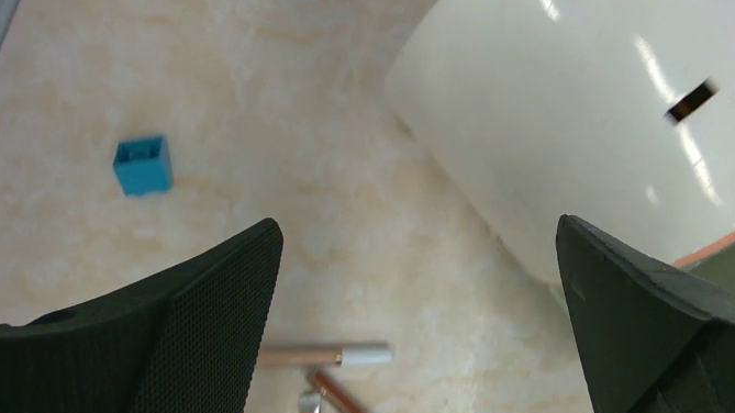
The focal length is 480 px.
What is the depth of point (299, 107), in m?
0.400
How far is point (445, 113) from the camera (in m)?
0.255
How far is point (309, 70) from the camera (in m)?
0.407
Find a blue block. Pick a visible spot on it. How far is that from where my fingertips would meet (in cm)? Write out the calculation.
Where the fingertips would meet: at (418, 227), depth ≈ 14.9 cm
Blue block: at (144, 160), depth ≈ 33.9 cm
Ahead = object depth - fingertip depth = 33.9 - 14.9 = 19.0 cm
Right of the fingertips ≈ -19.7 cm
Down from the fingertips ≈ -2.3 cm
Distance = √(ahead² + right² + down²) = √(19.0² + (-19.7)² + (-2.3)²) = 27.5 cm
